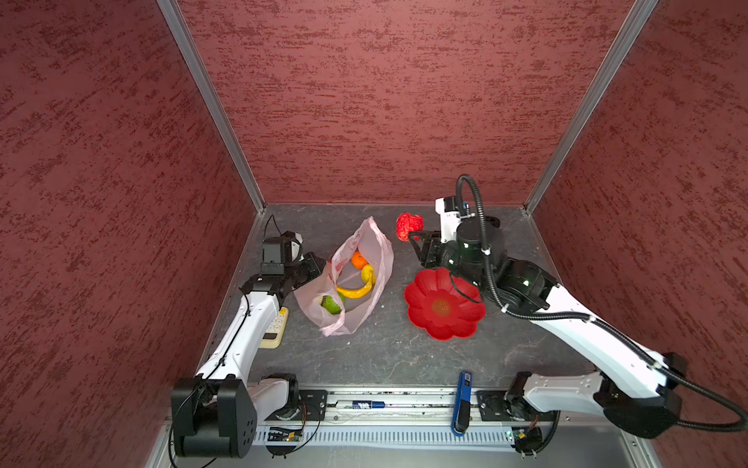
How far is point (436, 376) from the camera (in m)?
0.810
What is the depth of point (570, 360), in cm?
84.4
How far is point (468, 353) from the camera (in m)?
0.852
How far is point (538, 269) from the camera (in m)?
0.461
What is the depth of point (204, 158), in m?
0.881
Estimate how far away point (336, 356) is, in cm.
84.2
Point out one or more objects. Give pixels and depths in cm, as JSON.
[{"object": "blue black handheld device", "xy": [463, 394], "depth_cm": 75.5}]
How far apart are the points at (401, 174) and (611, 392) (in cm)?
88.9
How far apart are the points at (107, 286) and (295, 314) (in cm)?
46.7
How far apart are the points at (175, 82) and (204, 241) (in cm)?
45.1
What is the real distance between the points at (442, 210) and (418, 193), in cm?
67.3
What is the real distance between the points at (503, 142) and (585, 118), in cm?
25.6
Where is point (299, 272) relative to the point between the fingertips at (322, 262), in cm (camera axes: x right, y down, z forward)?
-2.8, 1.2, -13.9
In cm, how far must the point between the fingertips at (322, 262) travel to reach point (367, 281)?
17.5
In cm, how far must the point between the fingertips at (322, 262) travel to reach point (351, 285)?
17.6
